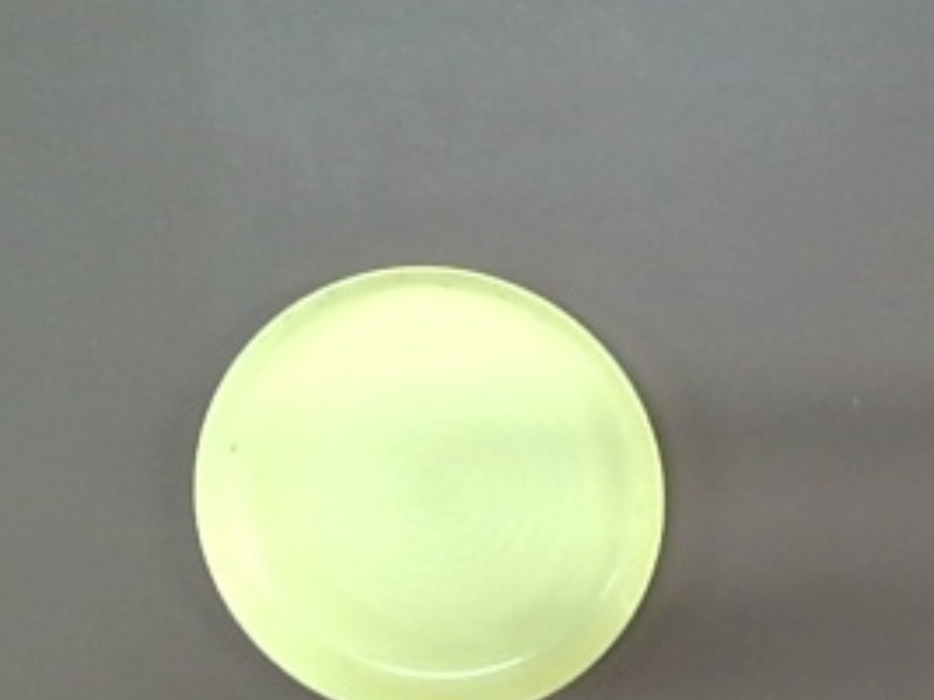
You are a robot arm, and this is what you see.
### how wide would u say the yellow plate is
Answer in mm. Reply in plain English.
The span of the yellow plate from edge to edge is 183 mm.

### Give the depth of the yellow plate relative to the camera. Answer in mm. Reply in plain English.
The camera depth at the yellow plate is 546 mm.

